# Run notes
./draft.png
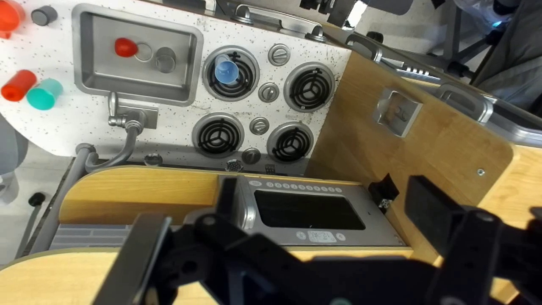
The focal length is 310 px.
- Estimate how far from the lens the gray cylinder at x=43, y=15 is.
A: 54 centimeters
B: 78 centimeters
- A
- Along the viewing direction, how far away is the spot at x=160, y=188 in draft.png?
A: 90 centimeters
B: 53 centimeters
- B
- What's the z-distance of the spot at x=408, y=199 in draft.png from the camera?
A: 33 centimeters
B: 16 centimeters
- B
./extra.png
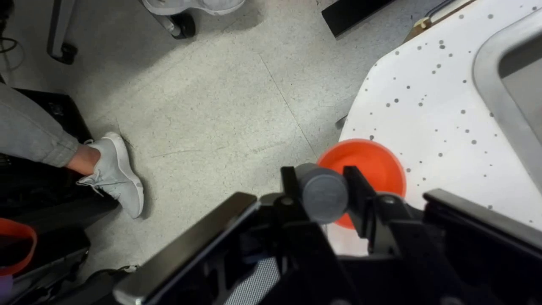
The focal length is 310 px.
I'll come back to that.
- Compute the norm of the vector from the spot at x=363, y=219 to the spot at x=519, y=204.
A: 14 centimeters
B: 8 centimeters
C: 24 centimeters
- A
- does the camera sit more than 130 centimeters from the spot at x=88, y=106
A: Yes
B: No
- B
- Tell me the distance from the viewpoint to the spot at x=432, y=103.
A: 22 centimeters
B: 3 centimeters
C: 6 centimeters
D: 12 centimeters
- A
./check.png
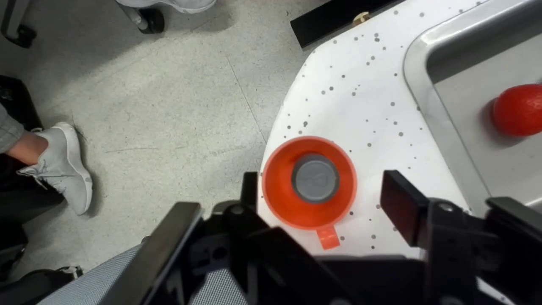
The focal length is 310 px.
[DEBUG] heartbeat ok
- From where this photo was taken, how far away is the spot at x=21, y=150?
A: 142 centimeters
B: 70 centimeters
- B
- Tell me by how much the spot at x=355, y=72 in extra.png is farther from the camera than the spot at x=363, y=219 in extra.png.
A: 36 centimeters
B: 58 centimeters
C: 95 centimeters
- B
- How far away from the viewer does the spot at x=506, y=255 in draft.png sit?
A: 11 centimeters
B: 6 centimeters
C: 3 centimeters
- A
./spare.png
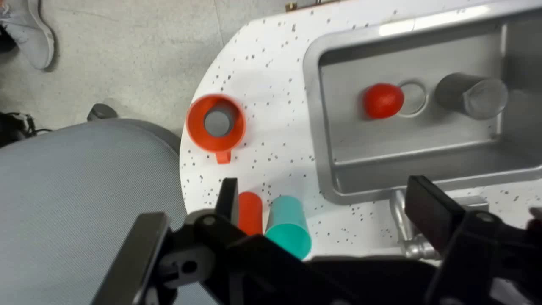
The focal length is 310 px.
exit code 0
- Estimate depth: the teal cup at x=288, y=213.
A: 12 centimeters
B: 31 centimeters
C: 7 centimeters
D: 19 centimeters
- B
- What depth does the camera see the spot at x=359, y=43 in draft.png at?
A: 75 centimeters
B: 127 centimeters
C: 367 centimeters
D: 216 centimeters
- A
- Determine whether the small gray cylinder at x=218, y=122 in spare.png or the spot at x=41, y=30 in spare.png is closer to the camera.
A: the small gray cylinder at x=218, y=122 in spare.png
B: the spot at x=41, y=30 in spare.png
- A
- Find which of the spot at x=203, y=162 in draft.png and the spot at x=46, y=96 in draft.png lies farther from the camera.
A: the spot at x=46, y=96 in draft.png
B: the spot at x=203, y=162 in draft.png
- B
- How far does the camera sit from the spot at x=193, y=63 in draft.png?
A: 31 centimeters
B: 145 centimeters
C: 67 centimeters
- C
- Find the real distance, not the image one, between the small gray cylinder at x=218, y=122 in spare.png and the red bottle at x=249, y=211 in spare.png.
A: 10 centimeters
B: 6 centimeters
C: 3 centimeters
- A
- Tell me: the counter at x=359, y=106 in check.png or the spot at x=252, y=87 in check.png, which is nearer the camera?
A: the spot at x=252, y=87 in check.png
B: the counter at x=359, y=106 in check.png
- B
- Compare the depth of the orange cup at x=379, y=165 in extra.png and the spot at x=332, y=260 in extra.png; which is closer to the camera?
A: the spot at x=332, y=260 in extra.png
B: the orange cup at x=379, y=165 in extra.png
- A
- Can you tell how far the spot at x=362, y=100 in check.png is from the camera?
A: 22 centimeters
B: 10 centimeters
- A
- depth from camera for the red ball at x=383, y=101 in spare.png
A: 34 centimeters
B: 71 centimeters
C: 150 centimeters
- A
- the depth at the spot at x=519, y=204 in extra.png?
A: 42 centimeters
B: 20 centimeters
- B
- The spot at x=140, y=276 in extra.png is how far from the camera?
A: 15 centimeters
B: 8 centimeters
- B
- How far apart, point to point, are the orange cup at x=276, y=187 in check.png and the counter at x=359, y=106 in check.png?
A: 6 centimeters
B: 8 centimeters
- B
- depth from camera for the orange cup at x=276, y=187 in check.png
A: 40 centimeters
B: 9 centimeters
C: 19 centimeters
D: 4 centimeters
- C
